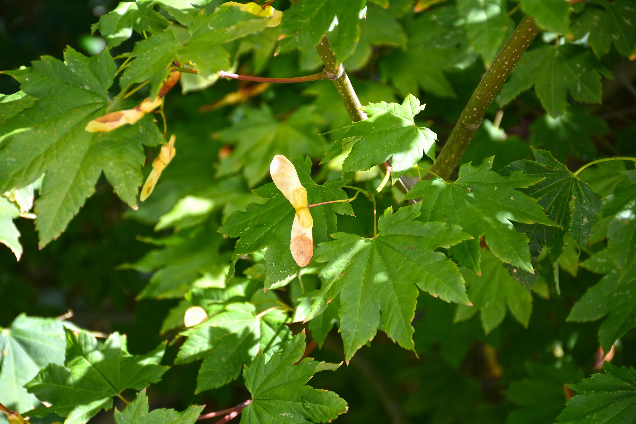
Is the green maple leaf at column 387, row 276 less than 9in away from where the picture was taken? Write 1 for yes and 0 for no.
0

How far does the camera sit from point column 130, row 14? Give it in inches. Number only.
13.3

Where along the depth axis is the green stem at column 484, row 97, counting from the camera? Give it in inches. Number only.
13.1

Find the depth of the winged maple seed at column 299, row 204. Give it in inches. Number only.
12.4

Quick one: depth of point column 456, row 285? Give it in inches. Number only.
11.7

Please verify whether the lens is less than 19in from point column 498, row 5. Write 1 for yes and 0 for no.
1

